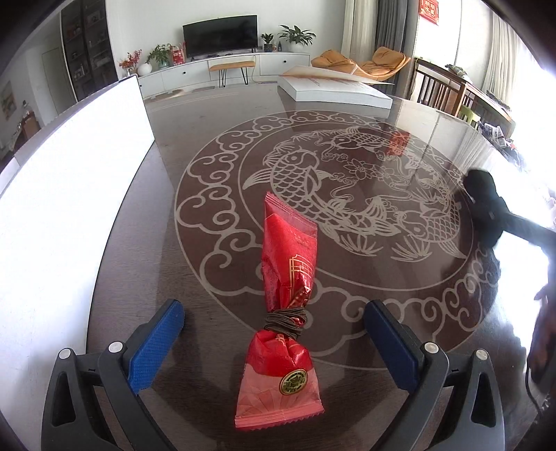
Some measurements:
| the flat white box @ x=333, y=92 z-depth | 30 cm |
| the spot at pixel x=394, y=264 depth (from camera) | 13 cm |
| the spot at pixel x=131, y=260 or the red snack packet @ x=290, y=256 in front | the red snack packet @ x=290, y=256 |
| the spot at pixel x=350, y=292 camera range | 12 cm |
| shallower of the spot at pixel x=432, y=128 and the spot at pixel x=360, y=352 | the spot at pixel x=360, y=352 |
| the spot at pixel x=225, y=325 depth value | 11 cm |
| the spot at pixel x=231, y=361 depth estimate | 10 cm |
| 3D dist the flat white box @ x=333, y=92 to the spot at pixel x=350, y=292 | 35 cm |
